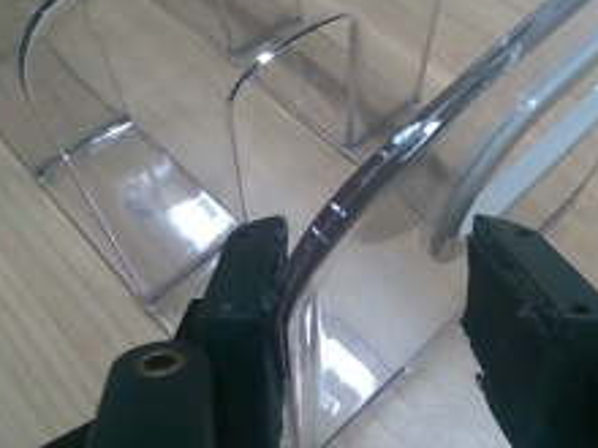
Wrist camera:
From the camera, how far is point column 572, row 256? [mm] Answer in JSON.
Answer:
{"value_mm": 219}
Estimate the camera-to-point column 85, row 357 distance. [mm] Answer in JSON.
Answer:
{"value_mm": 207}
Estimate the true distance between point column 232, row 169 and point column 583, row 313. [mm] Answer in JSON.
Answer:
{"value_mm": 188}
